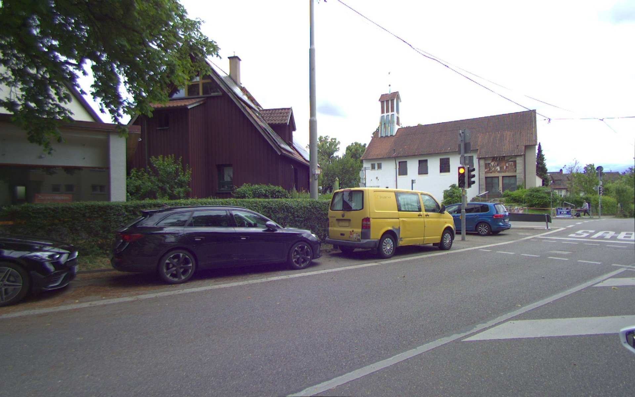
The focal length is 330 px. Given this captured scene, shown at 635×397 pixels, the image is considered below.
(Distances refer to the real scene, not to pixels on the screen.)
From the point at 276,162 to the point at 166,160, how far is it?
486cm

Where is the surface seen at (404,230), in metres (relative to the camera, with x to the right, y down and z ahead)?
(2.51, 0.83, 9.66)

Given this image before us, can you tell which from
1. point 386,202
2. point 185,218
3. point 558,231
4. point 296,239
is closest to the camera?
point 185,218

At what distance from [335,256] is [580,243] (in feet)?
30.1

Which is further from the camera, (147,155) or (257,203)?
(147,155)

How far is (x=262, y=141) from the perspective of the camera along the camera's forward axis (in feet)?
52.6

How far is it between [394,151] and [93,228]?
4942cm

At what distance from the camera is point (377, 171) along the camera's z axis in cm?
5529

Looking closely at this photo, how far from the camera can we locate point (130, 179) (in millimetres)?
14359

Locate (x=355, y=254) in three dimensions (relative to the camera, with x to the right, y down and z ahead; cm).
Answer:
(100, 146, 919)

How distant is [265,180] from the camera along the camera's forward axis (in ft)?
52.5

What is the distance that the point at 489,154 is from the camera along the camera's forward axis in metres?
44.7

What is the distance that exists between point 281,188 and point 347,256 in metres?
7.36

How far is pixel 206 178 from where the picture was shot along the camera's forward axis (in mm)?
16691

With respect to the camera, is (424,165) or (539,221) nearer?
(539,221)

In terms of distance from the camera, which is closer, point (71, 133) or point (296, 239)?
point (296, 239)

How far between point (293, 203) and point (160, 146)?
891cm

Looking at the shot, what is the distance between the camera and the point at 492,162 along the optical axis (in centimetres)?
4459

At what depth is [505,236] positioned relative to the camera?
14366 mm

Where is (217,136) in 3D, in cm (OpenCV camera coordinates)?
(-524, -314, 1657)

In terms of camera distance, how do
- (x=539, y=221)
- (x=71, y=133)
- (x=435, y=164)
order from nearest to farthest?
(x=71, y=133) → (x=539, y=221) → (x=435, y=164)

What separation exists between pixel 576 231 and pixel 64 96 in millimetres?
20716

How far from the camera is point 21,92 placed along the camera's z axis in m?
7.24
